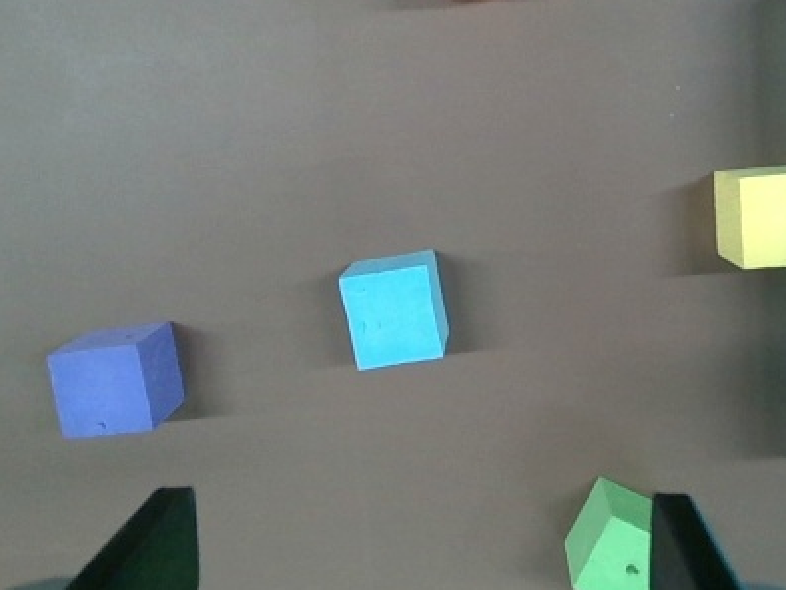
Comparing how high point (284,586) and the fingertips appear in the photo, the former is lower.
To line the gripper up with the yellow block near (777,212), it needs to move 19.9 centimetres to the right.
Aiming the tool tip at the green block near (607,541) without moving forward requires 9.9 centimetres to the right and 19.1 centimetres down.
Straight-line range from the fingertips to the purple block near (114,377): 41.7 centimetres.
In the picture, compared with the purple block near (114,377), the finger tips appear lower.
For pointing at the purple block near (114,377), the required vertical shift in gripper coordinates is down.
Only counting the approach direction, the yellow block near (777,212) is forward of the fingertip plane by 32.4 centimetres.
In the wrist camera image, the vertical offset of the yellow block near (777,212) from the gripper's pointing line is 3.4 centimetres up.
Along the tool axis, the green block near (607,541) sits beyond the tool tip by 33.5 centimetres.
